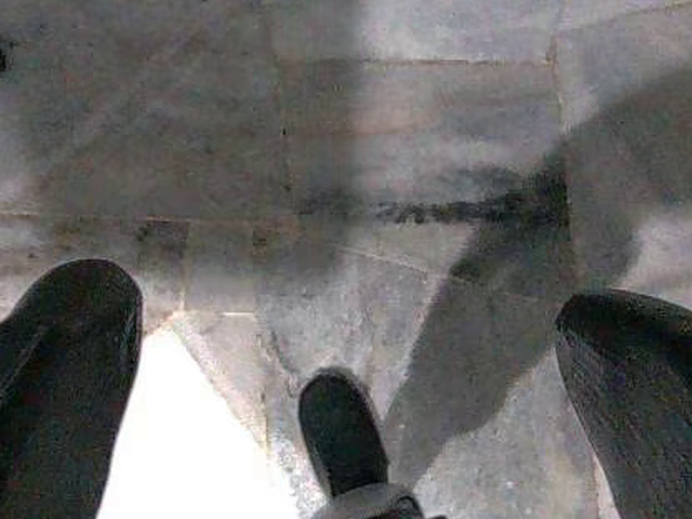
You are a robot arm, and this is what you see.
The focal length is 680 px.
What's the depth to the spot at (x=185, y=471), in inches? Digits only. 24.7
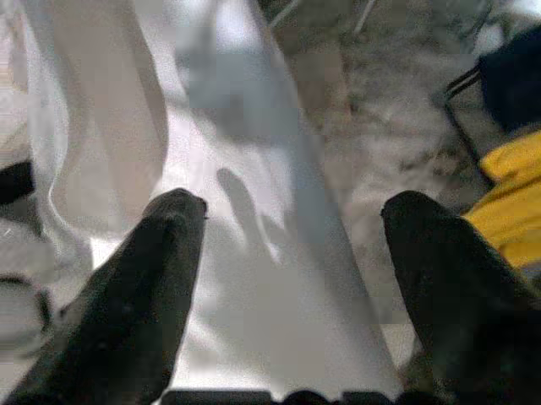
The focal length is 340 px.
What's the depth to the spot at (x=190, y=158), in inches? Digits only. 7.1
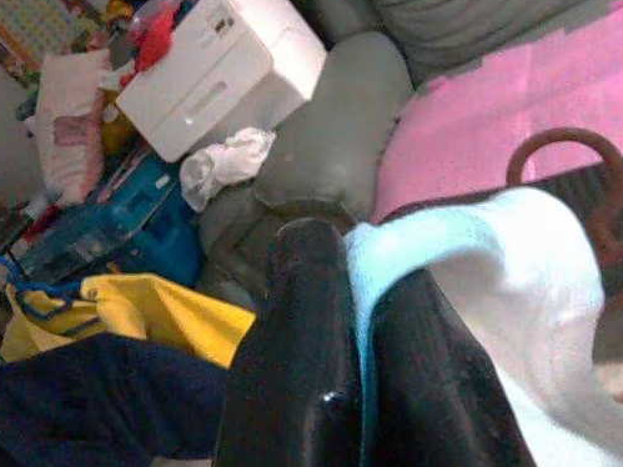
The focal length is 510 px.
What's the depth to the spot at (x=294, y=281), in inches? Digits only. 2.8
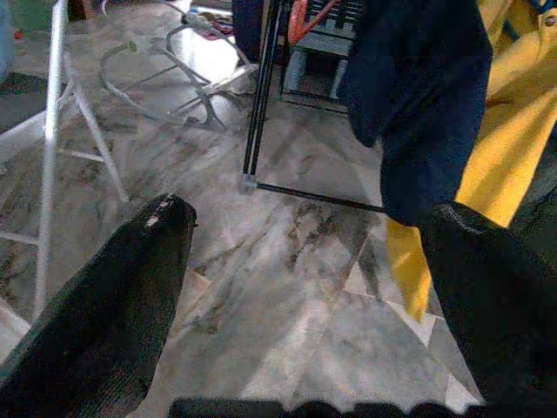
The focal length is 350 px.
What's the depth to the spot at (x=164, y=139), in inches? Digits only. 50.6
